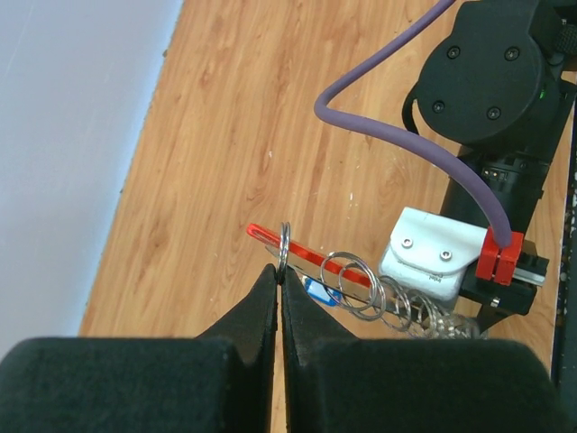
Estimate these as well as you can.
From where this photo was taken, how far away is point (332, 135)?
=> 51.1 centimeters.
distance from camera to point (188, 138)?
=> 68.4 centimeters.
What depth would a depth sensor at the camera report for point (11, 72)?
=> 61.7 centimeters.
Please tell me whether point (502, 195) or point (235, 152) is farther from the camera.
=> Point (235, 152).
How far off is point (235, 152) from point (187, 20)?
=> 39.2 centimeters.
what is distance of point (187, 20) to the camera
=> 80.9 centimeters.
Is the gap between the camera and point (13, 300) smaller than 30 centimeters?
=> Nope.
